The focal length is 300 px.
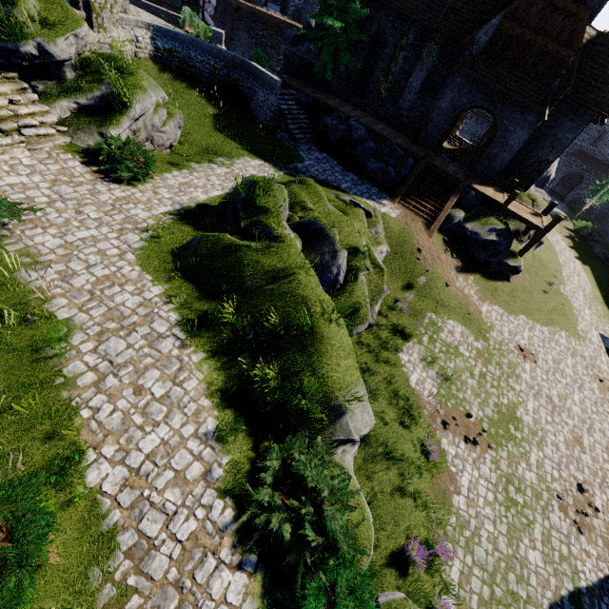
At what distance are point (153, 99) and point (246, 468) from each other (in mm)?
13831

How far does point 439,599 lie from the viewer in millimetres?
7684

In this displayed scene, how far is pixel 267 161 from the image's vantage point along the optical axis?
674 inches

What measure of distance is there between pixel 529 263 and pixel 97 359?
95.8 feet

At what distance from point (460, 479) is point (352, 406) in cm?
640

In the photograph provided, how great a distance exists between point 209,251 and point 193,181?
5.50 meters

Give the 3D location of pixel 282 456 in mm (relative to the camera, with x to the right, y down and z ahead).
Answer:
(-476, 3230, 6480)

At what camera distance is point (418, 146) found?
73.3ft

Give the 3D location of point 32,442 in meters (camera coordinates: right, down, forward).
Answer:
(-4.57, 2.31, 5.12)

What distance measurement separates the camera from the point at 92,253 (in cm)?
812

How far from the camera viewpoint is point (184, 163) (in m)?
13.4

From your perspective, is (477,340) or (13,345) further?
(477,340)

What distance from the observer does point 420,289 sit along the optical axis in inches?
658

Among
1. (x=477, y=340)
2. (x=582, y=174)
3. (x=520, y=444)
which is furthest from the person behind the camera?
(x=582, y=174)

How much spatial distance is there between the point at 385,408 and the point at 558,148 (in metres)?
23.2

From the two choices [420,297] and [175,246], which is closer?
[175,246]

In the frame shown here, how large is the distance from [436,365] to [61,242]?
47.3ft

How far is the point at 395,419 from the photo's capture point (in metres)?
11.0

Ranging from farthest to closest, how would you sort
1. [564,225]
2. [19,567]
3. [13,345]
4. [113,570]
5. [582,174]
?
[582,174] → [564,225] → [13,345] → [113,570] → [19,567]

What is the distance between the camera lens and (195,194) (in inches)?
472

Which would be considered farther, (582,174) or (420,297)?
(582,174)

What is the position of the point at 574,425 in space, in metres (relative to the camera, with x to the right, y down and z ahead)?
(12.72, 5.72, 14.36)

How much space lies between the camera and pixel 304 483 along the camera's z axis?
6.13m
